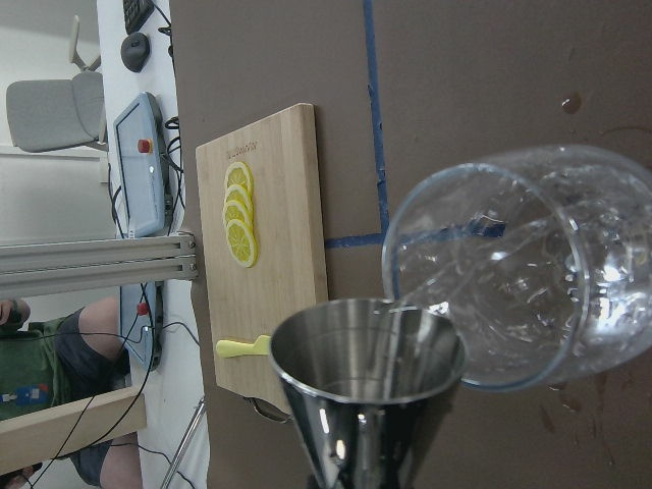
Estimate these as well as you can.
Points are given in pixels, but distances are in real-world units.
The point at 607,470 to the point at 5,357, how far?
65.5 inches
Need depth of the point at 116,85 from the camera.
48.5 inches
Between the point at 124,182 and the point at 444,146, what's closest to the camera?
the point at 444,146
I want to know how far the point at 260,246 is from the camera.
21.4 inches
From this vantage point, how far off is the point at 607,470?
11.5 inches
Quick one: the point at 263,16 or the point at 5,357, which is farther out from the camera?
the point at 5,357
